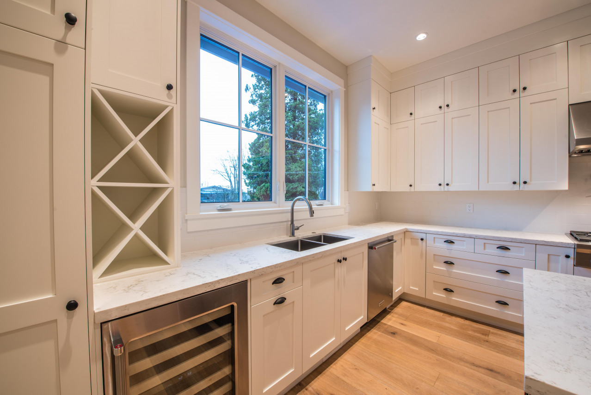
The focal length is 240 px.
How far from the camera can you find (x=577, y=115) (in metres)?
2.08

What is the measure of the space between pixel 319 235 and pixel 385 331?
1.07 metres

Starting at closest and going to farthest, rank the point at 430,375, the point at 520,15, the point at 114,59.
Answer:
1. the point at 114,59
2. the point at 430,375
3. the point at 520,15

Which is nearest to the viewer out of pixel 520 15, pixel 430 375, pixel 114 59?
pixel 114 59

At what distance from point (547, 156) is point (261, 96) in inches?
107

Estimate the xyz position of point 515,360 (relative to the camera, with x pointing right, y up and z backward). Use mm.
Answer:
(1681, -1248, -1859)

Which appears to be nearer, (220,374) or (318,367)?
(220,374)

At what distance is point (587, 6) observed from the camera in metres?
2.09

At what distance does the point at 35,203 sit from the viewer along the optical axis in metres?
0.73

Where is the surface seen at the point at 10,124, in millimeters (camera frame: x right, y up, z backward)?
(-807, 207, -689)

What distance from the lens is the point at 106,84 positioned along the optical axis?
106 cm

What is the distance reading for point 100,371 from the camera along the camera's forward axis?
840mm

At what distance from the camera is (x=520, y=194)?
2.62 m

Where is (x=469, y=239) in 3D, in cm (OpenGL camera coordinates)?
(175, -42, -244)

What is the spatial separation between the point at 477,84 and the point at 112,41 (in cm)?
322

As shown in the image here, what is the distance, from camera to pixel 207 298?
1099 mm

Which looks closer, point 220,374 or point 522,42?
point 220,374

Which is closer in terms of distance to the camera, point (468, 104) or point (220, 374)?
point (220, 374)

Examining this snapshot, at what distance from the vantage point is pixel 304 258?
1.55 metres

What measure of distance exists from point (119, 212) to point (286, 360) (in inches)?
48.7

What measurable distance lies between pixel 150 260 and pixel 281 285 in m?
0.75

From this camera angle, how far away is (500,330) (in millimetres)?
2291

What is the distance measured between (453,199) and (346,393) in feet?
8.26
